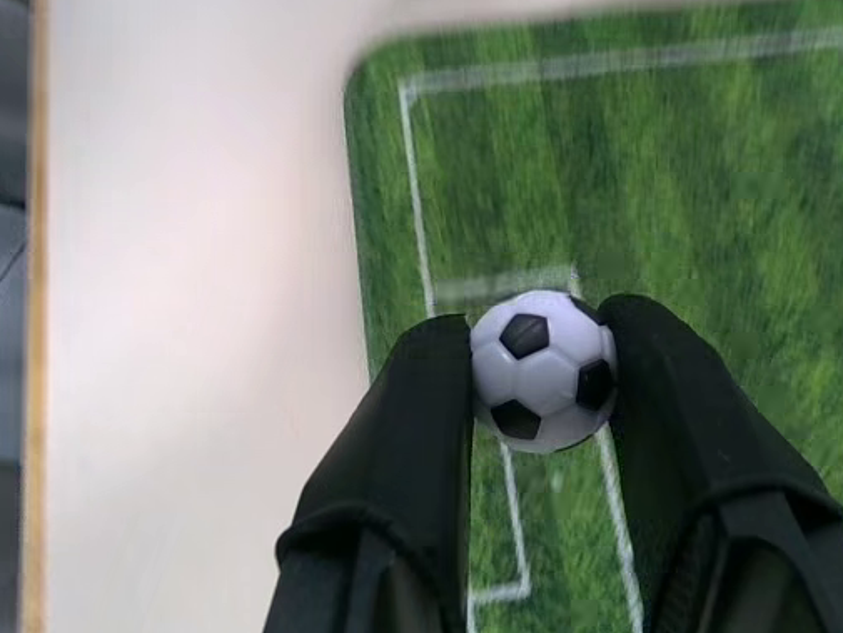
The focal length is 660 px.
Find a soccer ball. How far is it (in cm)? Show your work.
Location: (543, 371)
Opposite edges: (544, 289), (544, 453)
Span in the image = 453 - 289 = 164 px
Physical span ≈ 2.2 cm
Distance from the camera = focal length · physical span / span in the image = 660 · 2.2 / 164 = 8.9 cm
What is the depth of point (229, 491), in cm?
13.4
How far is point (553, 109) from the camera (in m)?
0.162
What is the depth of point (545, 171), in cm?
15.8
